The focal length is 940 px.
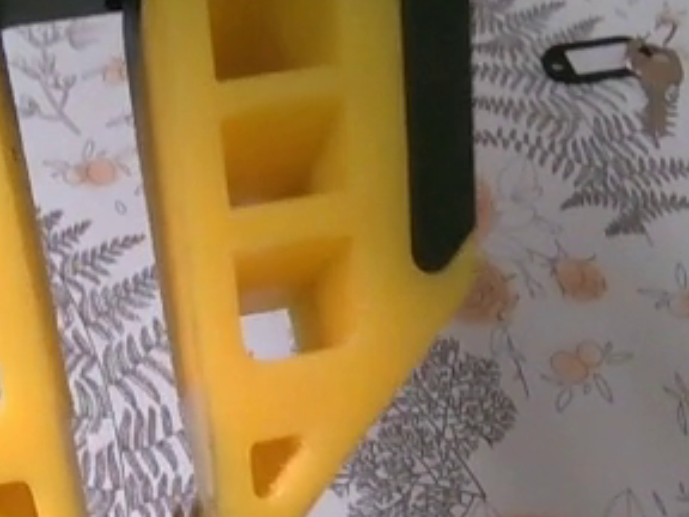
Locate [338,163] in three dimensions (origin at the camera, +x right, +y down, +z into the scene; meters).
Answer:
(-0.001, -0.008, 0.085)

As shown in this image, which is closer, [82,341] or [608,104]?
[82,341]

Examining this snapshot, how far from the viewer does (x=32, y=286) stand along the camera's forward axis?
7.8cm

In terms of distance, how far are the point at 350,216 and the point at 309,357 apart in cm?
1.3

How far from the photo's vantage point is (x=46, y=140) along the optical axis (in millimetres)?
361

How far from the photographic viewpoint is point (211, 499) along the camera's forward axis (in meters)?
0.084

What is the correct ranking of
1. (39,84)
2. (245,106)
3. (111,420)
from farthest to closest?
1. (39,84)
2. (111,420)
3. (245,106)

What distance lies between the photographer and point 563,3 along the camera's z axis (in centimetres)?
45.4

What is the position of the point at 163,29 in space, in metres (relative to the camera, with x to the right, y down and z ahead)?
(-0.015, -0.019, 0.077)

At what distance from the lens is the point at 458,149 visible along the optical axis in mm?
85

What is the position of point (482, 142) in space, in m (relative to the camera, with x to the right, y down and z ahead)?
(0.053, -0.045, 0.392)

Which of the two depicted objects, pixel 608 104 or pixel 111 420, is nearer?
pixel 111 420

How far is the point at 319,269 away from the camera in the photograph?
0.090 meters

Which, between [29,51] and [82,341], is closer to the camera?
[82,341]

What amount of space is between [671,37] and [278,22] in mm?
392

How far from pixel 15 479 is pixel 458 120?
0.163 feet

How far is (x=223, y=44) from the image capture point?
0.087 metres

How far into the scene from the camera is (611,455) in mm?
310

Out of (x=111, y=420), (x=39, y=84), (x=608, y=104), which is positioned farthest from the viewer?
(x=608, y=104)

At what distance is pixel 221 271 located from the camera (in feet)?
0.263

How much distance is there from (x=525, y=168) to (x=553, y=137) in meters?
0.023

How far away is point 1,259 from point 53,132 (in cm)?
30.7

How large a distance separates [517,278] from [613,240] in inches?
1.69
